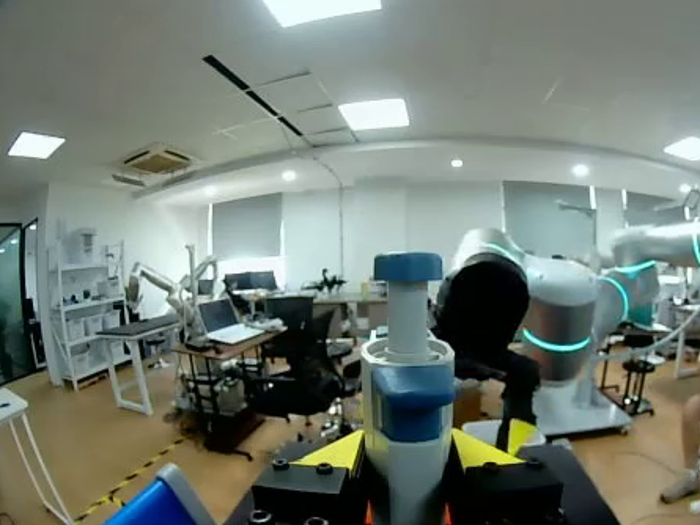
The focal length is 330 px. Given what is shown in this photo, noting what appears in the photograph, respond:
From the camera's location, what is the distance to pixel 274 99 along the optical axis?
2.613 meters

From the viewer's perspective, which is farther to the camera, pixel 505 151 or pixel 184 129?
pixel 505 151

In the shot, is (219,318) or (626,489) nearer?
(626,489)

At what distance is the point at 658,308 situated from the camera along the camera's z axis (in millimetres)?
2712

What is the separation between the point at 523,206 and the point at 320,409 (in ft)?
15.493

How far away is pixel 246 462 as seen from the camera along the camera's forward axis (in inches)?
69.26

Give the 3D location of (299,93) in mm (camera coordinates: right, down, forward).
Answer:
(-470, -1437, 2564)

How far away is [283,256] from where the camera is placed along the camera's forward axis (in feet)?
18.940

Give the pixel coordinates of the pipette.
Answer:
[408,499]

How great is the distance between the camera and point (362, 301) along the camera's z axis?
3999 mm

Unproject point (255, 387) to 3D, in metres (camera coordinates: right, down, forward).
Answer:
(-0.551, 0.680, 1.738)

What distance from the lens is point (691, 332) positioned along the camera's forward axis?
263.9 cm

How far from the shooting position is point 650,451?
1179 millimetres

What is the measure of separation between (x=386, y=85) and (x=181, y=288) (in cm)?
234.2

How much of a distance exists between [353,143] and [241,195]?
275.2 centimetres

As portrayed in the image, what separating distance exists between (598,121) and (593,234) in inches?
58.84

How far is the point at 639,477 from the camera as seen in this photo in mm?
1016

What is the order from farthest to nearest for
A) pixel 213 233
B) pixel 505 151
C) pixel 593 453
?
1. pixel 213 233
2. pixel 505 151
3. pixel 593 453
